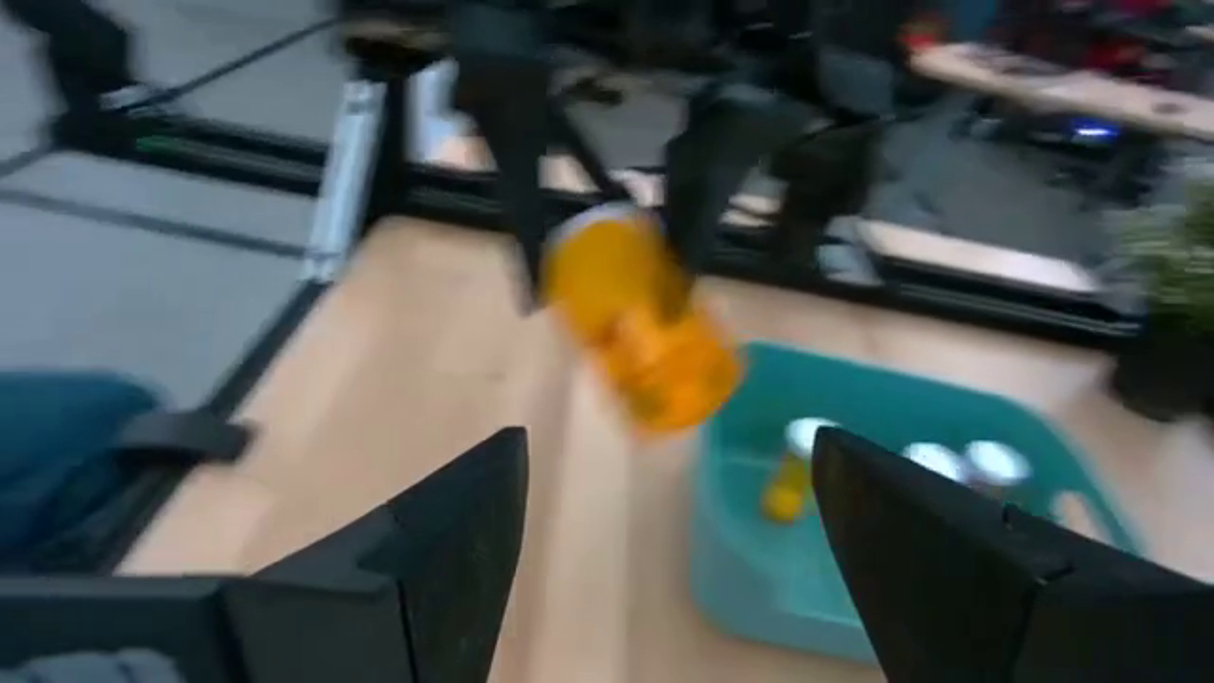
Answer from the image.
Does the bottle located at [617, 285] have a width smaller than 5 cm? Yes.
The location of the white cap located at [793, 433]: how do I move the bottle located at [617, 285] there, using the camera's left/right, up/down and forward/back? Right 9.3 cm, down 6.3 cm and forward 13.2 cm.
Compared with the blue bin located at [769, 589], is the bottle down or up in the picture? Up.
